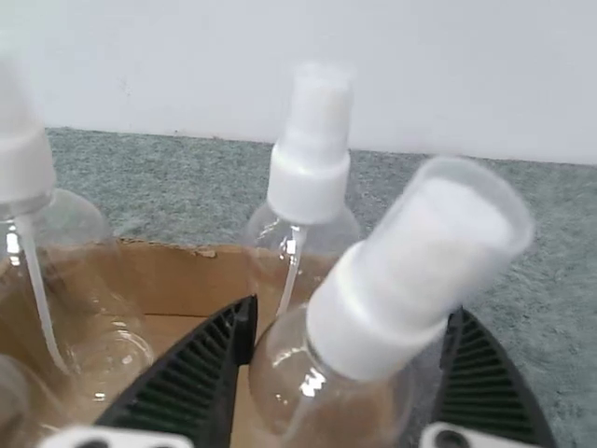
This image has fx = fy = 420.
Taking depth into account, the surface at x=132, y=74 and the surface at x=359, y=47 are 15.4 centimeters apart.
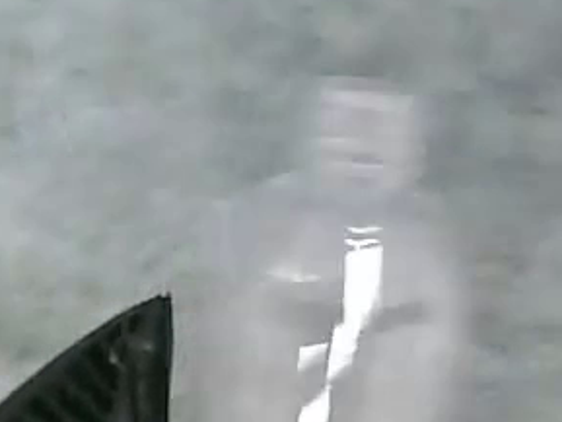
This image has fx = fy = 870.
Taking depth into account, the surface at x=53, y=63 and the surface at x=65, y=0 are 1.1 centimeters apart.
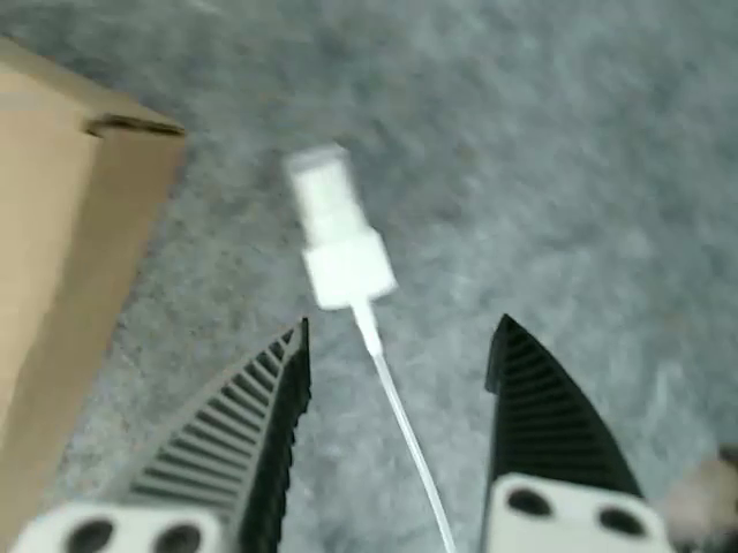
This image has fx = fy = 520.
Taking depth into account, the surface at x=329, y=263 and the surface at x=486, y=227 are 5.2 centimeters apart.
